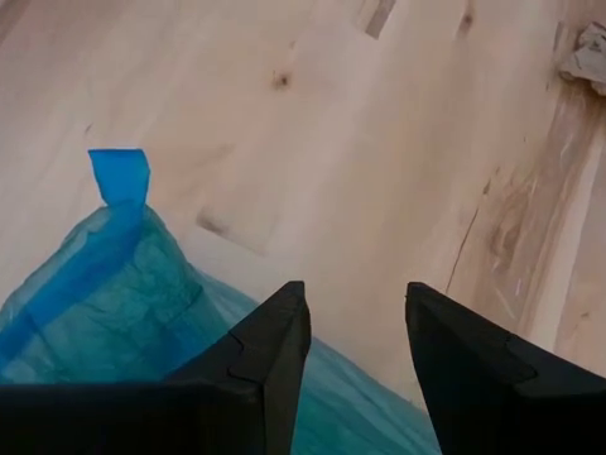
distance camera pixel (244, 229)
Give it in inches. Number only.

8.5

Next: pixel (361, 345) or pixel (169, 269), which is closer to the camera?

pixel (169, 269)

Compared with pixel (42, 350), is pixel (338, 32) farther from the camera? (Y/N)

Y

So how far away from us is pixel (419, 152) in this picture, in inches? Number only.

9.7

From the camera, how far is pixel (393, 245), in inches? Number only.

9.1

